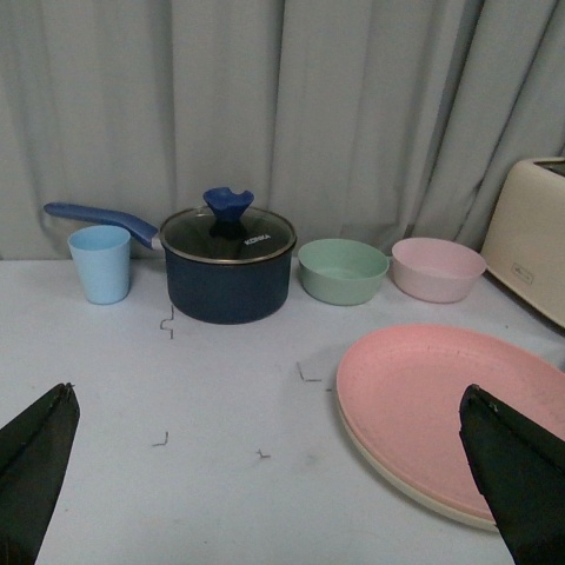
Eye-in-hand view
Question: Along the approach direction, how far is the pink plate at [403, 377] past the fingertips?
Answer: about 0.284 m

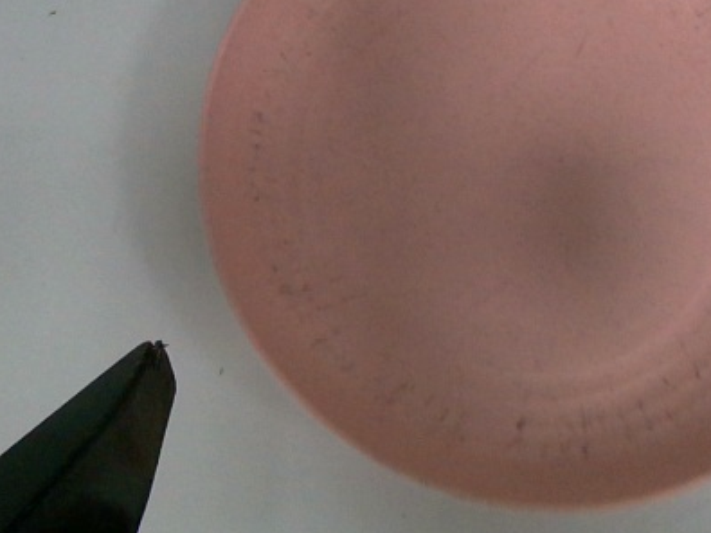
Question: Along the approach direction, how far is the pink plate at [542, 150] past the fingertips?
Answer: about 0.156 m

